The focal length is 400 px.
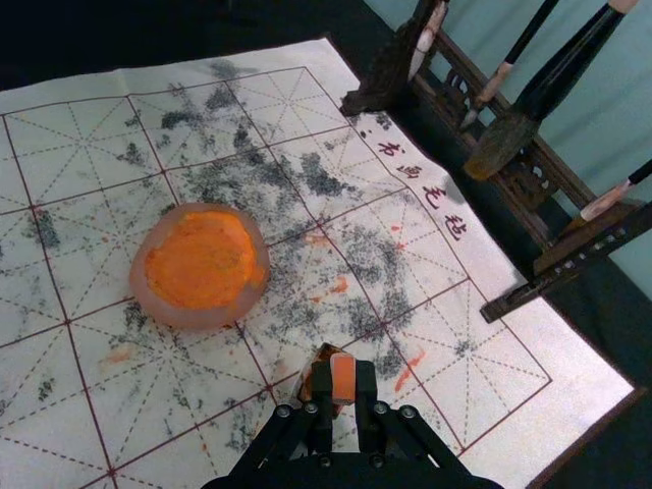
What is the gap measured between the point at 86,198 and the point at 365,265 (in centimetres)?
22.7

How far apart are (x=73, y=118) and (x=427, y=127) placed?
0.347 m

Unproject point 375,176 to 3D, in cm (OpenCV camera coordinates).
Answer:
(5.0, -6.6, 39.0)

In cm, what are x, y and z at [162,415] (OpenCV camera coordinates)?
(-9.9, 10.5, 24.4)

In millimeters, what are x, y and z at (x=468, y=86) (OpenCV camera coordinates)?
(123, -135, 340)

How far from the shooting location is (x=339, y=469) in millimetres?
97

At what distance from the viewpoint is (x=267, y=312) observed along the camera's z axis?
294 millimetres

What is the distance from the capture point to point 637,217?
0.819 ft

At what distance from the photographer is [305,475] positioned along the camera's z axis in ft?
0.314

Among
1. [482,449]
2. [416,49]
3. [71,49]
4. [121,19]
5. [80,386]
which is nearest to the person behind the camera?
[80,386]

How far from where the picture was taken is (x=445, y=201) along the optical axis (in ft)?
1.252

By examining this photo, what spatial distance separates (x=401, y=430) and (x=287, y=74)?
0.410 meters

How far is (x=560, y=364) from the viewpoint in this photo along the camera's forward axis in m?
0.319

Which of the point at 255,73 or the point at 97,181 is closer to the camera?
the point at 97,181

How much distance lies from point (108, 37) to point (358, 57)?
27.6cm

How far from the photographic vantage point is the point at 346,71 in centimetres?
46.7

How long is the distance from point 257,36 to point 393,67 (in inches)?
6.98

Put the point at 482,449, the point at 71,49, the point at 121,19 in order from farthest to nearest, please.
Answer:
the point at 121,19
the point at 71,49
the point at 482,449

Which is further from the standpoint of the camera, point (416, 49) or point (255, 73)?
point (255, 73)

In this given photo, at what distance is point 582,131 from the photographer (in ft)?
1.278

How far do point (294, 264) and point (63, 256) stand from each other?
0.547 feet

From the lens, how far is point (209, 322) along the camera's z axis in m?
0.269

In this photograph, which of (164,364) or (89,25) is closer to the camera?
(164,364)
